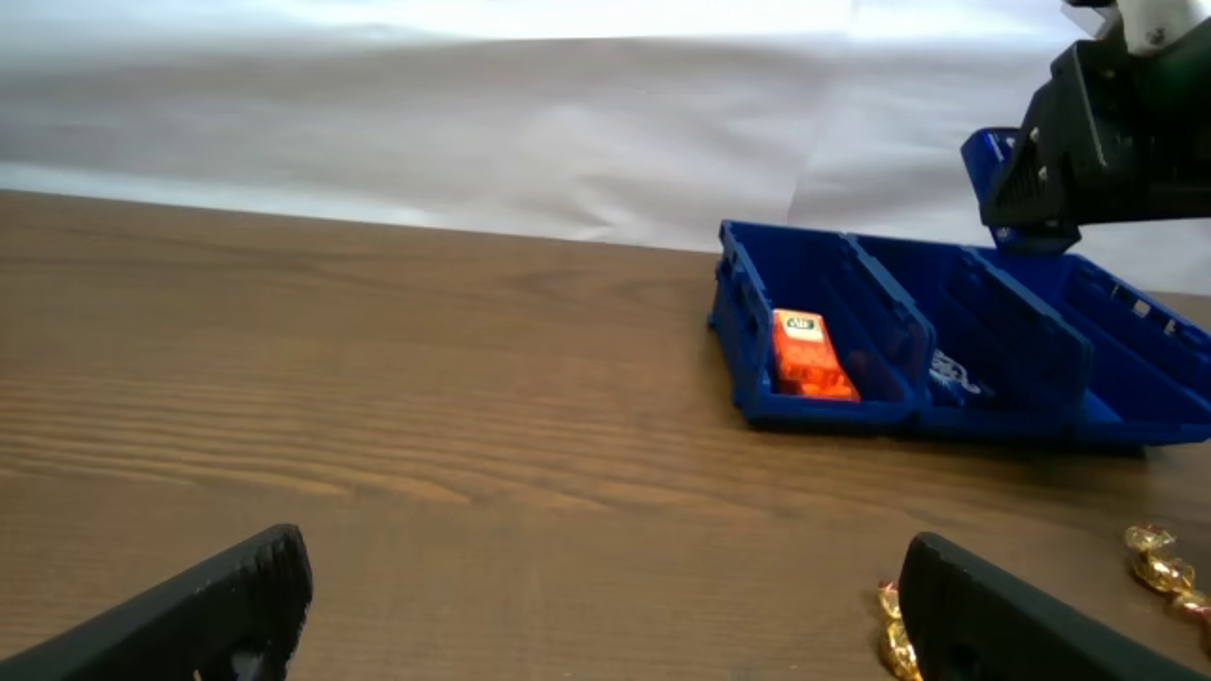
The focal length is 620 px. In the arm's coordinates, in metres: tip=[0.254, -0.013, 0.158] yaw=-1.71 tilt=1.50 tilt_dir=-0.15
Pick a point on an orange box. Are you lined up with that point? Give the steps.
Orange box: at (814, 377)
Where the gripper would land if lowered straight down: below the image
Error right in the image ≈ 0.139 m
Error up in the image ≈ 0.268 m
Image right, in the arm's axes = (cos(yaw), sin(yaw)) = (cos(-1.71), sin(-1.71)) = (-0.139, -0.990)
Image up, in the arm's axes = (-sin(yaw), cos(yaw)) = (0.990, -0.139)
Move = error right × image right + error up × image up = 0.139 × (-0.139, -0.990) + 0.268 × (0.990, -0.139) = (0.246, -0.175) m
Target = tip + move = (0.254, -0.013) + (0.246, -0.175) = (0.500, -0.188) m
Length of the move = √(0.246² + (-0.175)²) = 0.302 m
Lined up (within 0.02 m)? 0.302 ≥ 0.02, so no
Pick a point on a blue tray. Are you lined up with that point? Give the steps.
Blue tray: at (1090, 360)
Where the gripper would land if lowered straight down: below the image
Error right in the image ≈ 0.297 m
Error up in the image ≈ 0.266 m
Image right, in the arm's axes = (cos(yaw), sin(yaw)) = (cos(-1.71), sin(-1.71)) = (-0.139, -0.990)
Image up, in the arm's axes = (-sin(yaw), cos(yaw)) = (0.990, -0.139)
Move = error right × image right + error up × image up = 0.297 × (-0.139, -0.990) + 0.266 × (0.990, -0.139) = (0.222, -0.331) m
Target = tip + move = (0.254, -0.013) + (0.222, -0.331) = (0.476, -0.344) m
Length of the move = √(0.222² + (-0.331)²) = 0.399 m
Lined up (within 0.02 m)? 0.399 ≥ 0.02, so no
